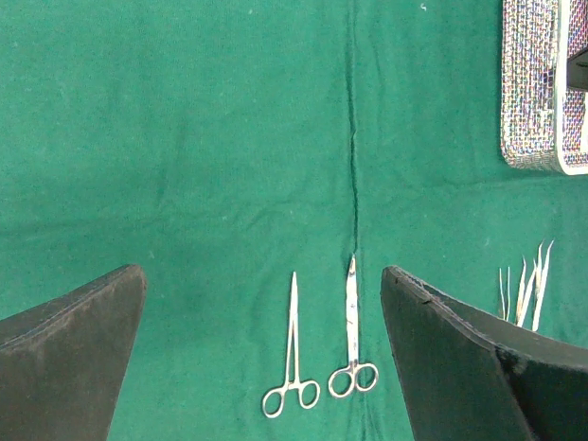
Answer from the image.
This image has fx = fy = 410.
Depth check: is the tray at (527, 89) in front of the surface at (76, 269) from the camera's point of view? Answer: No.
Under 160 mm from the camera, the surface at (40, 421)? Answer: Yes.
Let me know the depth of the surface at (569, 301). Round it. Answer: 56 cm.
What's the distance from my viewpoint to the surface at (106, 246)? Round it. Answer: 27 cm.
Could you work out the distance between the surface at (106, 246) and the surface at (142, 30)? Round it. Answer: 15 cm.
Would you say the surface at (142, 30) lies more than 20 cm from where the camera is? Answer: Yes.
